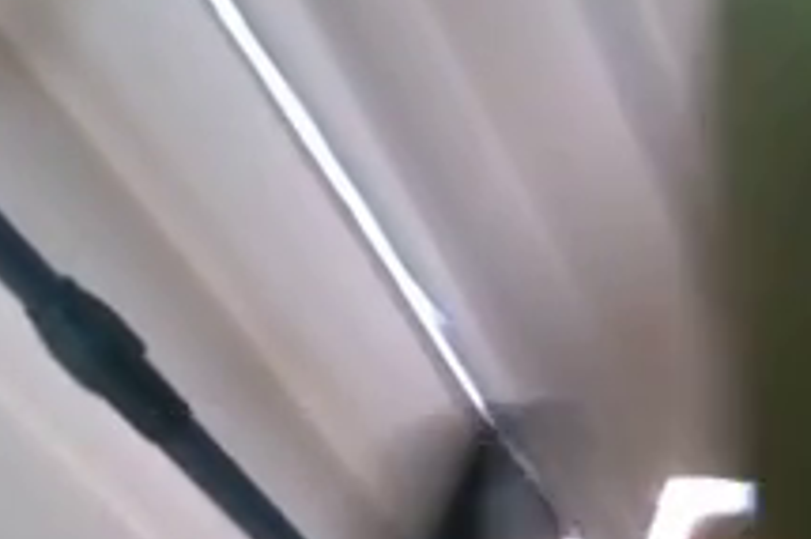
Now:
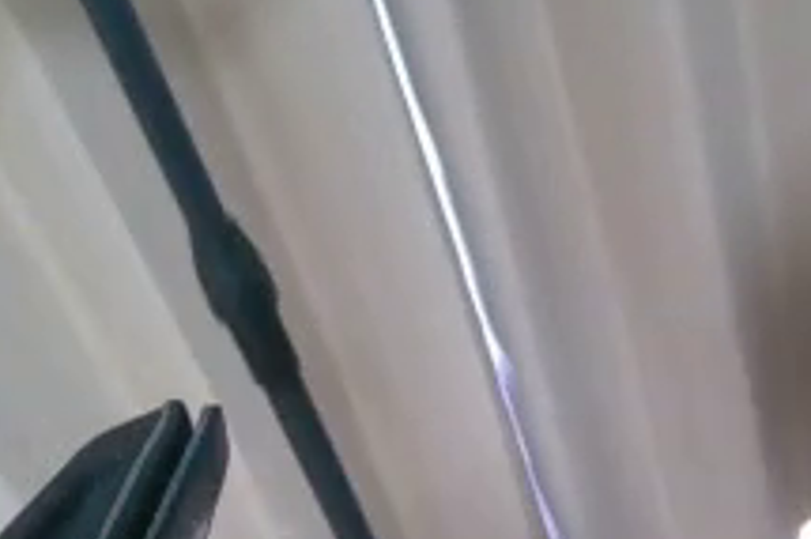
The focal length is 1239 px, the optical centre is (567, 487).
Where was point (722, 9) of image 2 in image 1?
out of view
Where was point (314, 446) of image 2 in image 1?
[230, 483]
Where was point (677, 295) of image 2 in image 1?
[600, 201]
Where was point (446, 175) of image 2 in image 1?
[320, 132]
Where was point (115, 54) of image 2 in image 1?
out of view
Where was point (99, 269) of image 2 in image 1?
out of view
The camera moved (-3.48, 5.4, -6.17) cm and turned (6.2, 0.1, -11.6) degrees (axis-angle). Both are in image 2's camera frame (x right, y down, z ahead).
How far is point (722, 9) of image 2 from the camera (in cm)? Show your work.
Match in image 1: out of view, so can't triangulate
Depth: about 88.9 cm
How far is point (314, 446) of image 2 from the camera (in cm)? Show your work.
Match in image 1: (230, 483)
Lens distortion: small
With the camera's turn undone = (230, 483) rotated by (-6.2, -0.1, 11.6) degrees = (221, 548)
Disparity in y = 548 - 446 = 102 px
Pixels from centre = 548 - 487 = 61 px
Depth = (focal length * move down - pixels from centre * move ahead) / disparity = (1239 * 5.4 - 61 * (-6.17)) / 102 = (6690.6 - (-376.37)) / 102 = 7066.97 / 102 = 69.3 cm
